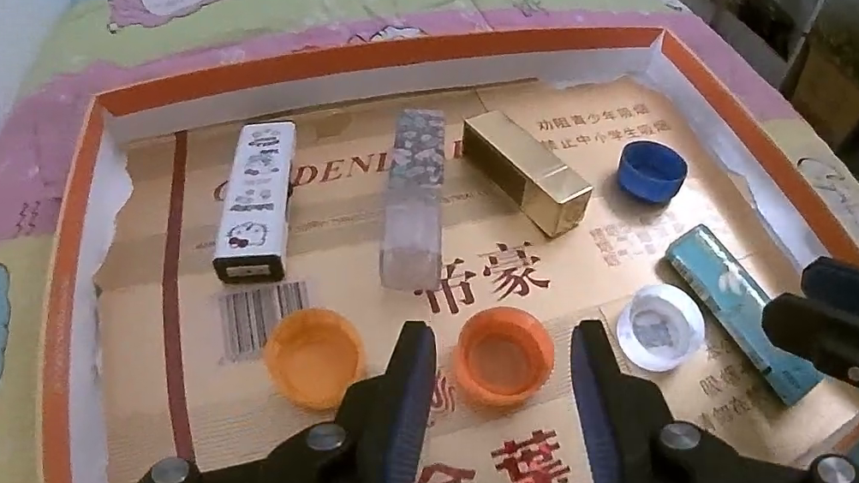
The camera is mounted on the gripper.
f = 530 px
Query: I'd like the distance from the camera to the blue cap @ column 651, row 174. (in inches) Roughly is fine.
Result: 9 in, roughly.
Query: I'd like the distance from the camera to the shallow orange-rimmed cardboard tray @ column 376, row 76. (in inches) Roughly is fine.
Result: 9 in, roughly.
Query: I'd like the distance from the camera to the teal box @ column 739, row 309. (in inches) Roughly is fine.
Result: 7 in, roughly.
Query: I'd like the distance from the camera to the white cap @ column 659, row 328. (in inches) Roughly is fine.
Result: 7 in, roughly.
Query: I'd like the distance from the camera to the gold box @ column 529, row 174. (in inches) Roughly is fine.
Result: 8 in, roughly.
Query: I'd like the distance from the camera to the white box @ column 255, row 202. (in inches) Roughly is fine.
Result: 7 in, roughly.
